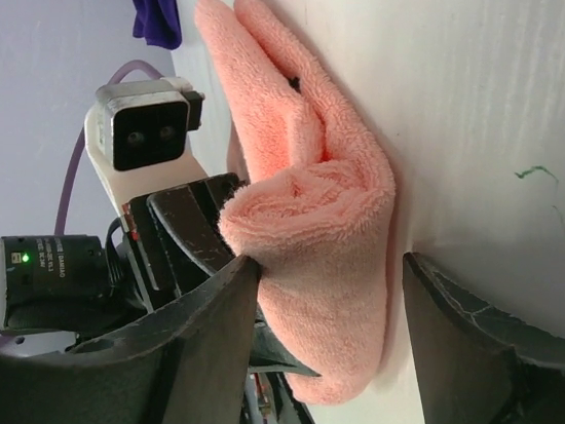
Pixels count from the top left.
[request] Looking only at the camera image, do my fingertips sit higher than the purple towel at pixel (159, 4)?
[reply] No.
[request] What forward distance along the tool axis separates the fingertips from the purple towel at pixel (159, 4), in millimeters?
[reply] That'd be 368mm.
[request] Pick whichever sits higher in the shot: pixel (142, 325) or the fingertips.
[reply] The fingertips are higher in the shot.
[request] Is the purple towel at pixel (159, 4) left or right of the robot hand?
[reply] Hmm, left.
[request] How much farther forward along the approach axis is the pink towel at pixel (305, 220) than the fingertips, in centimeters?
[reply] It's 0.5cm.
